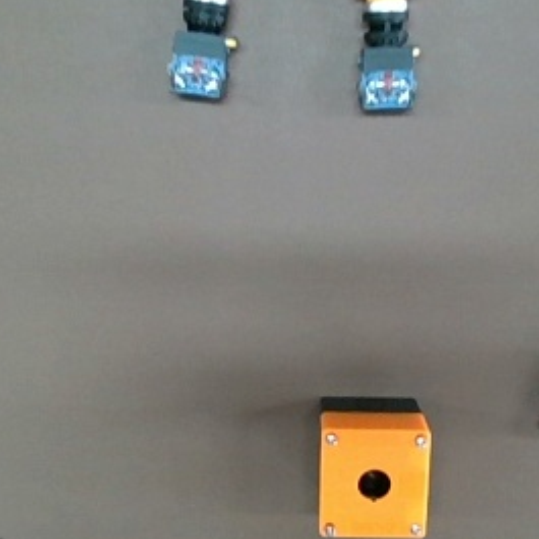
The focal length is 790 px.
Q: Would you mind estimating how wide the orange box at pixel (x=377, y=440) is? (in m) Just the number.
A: 0.071
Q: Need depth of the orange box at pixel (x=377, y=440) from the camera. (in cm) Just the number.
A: 52.1
